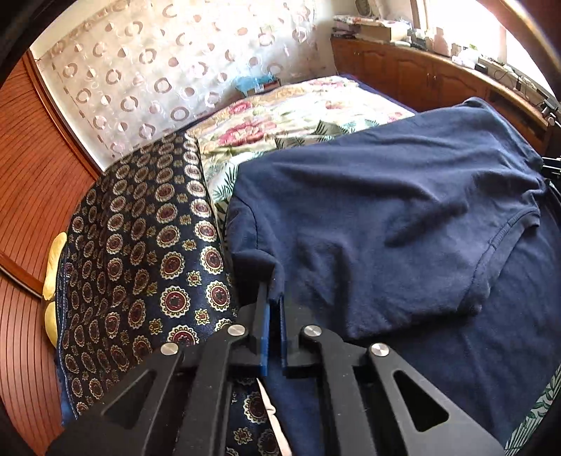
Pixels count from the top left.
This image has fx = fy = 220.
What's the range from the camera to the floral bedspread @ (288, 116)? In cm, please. Its depth is about 85.3 cm.
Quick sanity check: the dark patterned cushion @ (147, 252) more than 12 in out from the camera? no
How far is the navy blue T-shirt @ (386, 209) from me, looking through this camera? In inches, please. 6.5 in.
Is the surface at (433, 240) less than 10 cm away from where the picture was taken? no
